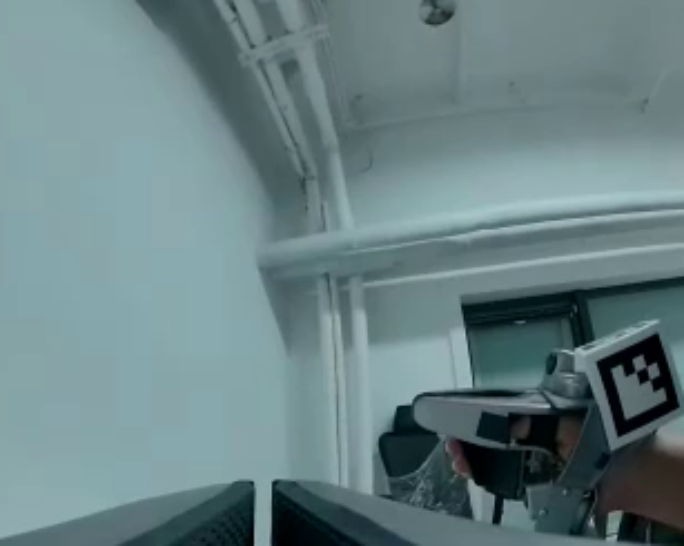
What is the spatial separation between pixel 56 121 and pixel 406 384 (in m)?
2.12

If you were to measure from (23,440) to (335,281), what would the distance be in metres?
1.89

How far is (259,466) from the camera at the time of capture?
1455 millimetres

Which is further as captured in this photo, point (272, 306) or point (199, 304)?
point (272, 306)

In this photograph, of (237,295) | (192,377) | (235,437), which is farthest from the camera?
(237,295)

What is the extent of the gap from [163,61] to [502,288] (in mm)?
2301

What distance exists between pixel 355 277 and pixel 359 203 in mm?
534

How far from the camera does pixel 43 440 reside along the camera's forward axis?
0.46 meters

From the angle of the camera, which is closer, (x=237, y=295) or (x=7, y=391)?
(x=7, y=391)

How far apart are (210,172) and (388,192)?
1.28m

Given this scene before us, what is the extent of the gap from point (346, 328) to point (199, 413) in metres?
1.21

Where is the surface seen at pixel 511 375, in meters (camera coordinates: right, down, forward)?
(1.231, 0.696, 2.308)

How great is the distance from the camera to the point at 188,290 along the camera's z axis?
1.15m

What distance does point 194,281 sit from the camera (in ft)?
3.95

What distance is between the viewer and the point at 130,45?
973 mm

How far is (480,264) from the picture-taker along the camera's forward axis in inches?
90.58

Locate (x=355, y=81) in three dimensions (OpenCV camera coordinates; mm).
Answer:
(146, -1455, 2465)

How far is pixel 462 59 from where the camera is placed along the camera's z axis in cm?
229.1

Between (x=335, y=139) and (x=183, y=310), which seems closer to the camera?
(x=183, y=310)

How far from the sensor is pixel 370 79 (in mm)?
2476

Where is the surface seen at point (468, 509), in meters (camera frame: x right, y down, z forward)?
(0.775, 1.282, 1.627)

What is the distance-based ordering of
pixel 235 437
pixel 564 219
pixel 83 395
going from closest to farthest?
pixel 83 395 < pixel 235 437 < pixel 564 219

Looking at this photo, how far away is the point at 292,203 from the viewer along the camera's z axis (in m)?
2.46
